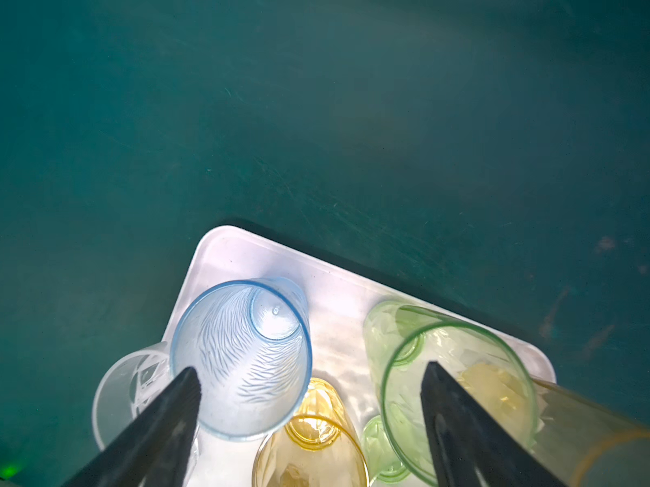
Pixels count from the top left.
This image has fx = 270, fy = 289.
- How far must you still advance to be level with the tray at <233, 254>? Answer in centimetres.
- 19.7 centimetres
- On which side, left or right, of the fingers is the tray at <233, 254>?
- Left
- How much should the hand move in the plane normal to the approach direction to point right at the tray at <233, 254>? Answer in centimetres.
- Left by 7.6 centimetres, then down by 7.7 centimetres
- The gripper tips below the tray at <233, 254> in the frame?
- Yes
